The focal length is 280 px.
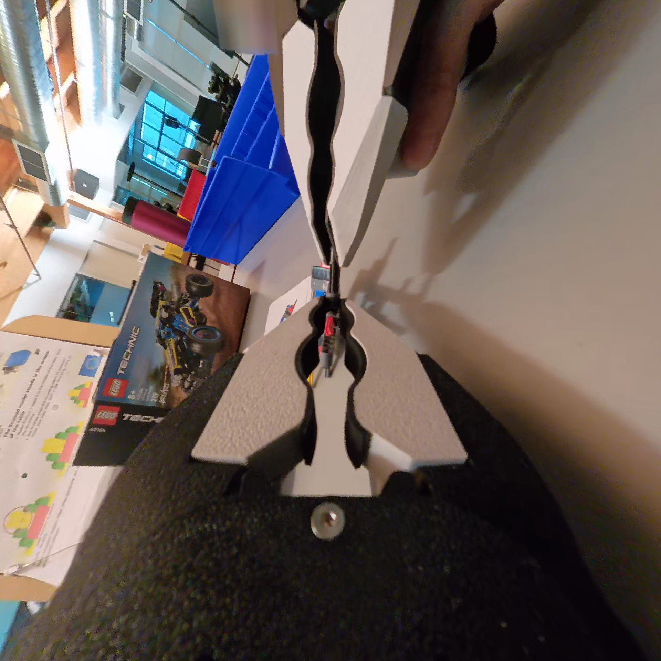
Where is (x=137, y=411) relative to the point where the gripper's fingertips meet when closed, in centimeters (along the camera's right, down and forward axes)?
(-22.7, 10.9, 17.4)

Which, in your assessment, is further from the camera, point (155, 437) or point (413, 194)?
point (413, 194)

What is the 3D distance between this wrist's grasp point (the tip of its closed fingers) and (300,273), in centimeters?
16.6

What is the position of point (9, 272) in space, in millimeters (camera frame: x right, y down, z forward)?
(-5705, -1037, 4929)

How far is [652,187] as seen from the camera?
0.302 feet

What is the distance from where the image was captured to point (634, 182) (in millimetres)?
97

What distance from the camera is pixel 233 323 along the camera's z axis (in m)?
0.410

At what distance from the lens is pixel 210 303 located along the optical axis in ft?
1.298

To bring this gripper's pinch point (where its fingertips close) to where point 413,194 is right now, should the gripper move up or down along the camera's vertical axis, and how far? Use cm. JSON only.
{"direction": "up", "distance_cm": 7.9}

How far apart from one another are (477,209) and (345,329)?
0.319ft

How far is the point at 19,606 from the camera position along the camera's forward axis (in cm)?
148.0

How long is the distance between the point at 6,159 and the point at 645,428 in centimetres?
710.4

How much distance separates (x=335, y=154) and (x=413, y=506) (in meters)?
0.122

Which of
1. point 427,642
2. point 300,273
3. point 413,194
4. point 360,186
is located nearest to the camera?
point 427,642

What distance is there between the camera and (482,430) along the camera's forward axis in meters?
0.071

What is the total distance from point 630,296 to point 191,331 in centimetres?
40.3

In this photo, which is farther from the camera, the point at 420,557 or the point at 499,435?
the point at 499,435

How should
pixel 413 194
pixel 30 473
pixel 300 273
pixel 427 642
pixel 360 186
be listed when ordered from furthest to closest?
pixel 30 473, pixel 300 273, pixel 413 194, pixel 360 186, pixel 427 642

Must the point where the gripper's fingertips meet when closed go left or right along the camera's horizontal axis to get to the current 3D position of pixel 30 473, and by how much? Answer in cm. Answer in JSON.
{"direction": "left", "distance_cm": 39.2}

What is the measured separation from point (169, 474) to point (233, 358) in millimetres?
40

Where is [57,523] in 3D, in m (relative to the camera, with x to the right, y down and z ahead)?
(-0.343, 0.243, 0.349)

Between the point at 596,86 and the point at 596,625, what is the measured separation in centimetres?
17.8

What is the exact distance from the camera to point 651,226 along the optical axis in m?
0.090

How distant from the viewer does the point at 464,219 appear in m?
0.150

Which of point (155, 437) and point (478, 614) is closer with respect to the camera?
point (478, 614)

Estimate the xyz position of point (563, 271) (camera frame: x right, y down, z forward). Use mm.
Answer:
(89, -23, 106)

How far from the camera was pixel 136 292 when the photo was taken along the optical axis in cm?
34.7
